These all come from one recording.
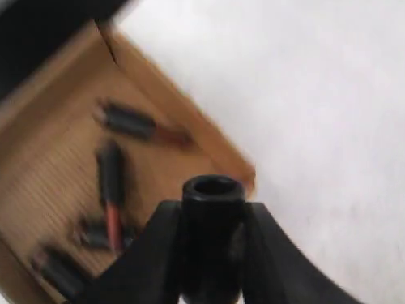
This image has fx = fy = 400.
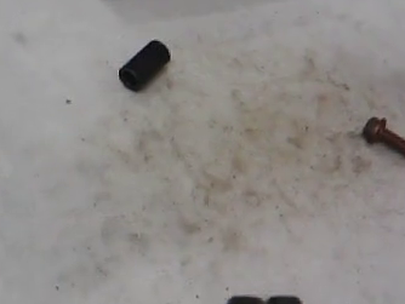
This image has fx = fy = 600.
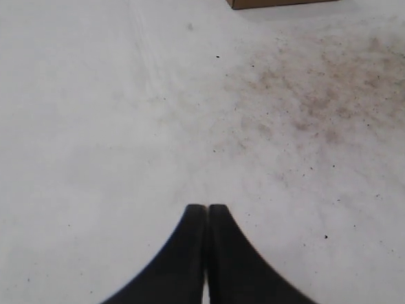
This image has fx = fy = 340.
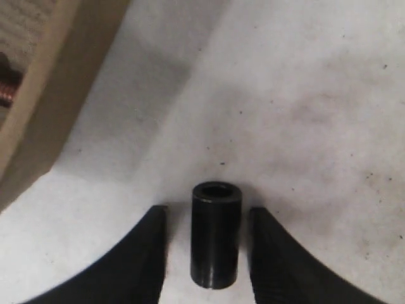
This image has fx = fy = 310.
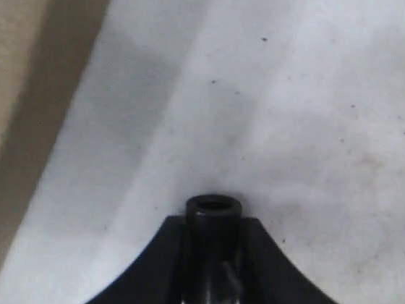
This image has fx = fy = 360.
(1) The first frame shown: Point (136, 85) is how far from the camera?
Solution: 12.2 inches
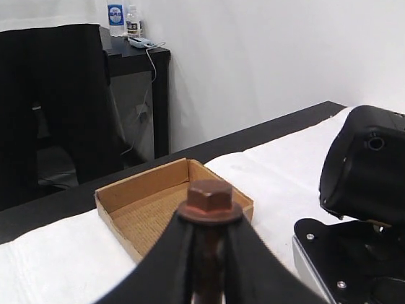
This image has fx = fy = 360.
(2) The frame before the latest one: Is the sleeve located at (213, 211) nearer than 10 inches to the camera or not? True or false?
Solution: true
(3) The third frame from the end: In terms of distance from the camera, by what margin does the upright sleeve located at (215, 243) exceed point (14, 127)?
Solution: 1.3 inches
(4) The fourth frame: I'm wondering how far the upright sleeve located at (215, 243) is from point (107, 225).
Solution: 1.8 inches
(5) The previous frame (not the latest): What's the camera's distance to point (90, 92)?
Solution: 4.8 inches
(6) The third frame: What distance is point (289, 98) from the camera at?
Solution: 11.9 inches
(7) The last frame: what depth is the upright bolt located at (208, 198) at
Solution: 4.1 inches
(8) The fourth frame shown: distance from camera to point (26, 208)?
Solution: 4.9 inches
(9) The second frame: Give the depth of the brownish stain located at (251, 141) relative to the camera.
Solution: 15.7 inches
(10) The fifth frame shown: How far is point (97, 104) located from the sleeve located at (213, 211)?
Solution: 2.1 inches
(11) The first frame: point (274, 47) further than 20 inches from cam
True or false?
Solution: false
